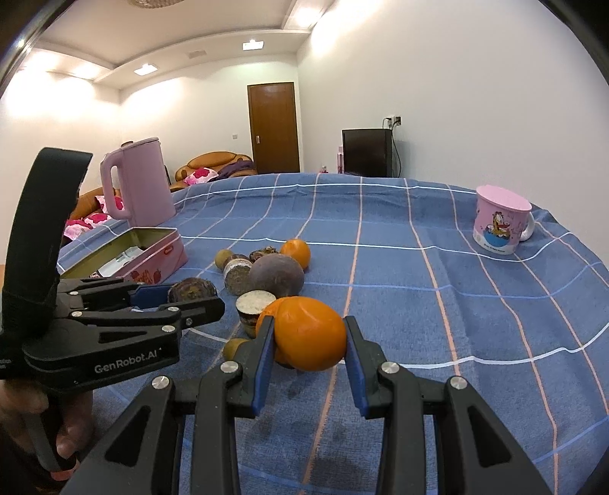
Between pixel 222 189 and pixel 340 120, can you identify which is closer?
pixel 222 189

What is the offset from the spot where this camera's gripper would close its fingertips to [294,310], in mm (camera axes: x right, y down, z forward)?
(-7, -14, -24)

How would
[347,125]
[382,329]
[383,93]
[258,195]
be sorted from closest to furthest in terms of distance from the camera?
[382,329] → [258,195] → [383,93] → [347,125]

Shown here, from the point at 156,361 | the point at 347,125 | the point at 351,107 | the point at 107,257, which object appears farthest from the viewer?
the point at 347,125

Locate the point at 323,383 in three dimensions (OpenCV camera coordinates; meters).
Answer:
(0.011, 0.081, 0.141)

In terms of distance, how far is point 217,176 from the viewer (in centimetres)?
324.4

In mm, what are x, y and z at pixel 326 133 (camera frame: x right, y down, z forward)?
(262, -1767, 2857)

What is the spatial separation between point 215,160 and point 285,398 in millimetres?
4143

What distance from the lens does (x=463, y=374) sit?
0.401 ft

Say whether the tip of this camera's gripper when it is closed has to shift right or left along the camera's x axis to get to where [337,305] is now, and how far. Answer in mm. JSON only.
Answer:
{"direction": "right", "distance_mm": 26}

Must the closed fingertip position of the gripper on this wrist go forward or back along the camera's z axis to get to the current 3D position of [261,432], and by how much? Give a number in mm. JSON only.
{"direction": "back", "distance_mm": 19}

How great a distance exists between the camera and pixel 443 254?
0.266m

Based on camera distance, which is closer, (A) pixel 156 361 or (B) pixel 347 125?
(A) pixel 156 361

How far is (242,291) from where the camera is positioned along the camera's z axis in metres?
0.231

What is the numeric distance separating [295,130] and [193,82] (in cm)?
229.3

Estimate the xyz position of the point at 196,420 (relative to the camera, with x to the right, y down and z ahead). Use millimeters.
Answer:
(-30, 43, 47)

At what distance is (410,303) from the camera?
0.199 meters

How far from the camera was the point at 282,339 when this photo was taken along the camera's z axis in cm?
10.0

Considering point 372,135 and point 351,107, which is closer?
point 372,135

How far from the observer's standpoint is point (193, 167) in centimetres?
341.0

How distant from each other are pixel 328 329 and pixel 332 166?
122.83 inches

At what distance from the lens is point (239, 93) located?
11.056ft

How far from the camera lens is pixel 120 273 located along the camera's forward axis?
0.198 m

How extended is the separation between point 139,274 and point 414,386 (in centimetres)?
28.5

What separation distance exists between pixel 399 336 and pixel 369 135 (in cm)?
179.0

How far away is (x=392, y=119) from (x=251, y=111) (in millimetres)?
3244

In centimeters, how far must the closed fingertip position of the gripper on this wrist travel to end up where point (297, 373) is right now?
4.6
